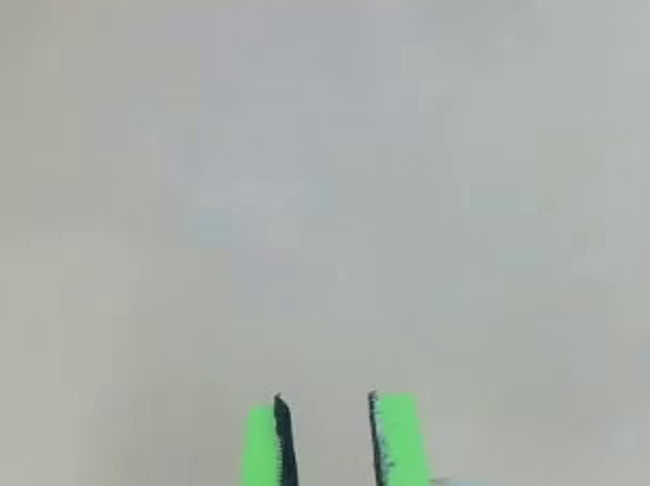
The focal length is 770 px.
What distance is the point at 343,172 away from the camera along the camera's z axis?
1.275ft

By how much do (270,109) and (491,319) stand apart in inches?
6.18

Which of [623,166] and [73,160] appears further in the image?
[623,166]

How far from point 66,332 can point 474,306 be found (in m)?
0.207

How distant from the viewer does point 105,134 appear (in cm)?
37.4

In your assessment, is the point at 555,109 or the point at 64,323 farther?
the point at 555,109

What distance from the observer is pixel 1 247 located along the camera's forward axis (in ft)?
1.190

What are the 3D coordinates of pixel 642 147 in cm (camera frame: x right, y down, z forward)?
(18.2, -5.3, 41.3)

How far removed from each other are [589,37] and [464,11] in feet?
0.252

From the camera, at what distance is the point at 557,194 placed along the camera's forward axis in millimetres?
404

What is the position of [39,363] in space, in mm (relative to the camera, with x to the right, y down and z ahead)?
(-141, 61, 362)

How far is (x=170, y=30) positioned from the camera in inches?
15.04

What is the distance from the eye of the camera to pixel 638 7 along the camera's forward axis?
1.379 feet

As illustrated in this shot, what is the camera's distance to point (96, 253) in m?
0.369

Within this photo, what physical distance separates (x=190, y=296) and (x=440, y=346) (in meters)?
0.129

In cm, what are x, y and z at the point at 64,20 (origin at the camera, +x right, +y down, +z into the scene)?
(-13.5, -11.7, 37.5)

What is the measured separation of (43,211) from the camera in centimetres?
36.7

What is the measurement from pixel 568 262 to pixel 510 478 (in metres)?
0.119

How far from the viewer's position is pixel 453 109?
39.9 centimetres

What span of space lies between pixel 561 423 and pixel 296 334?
0.152 meters
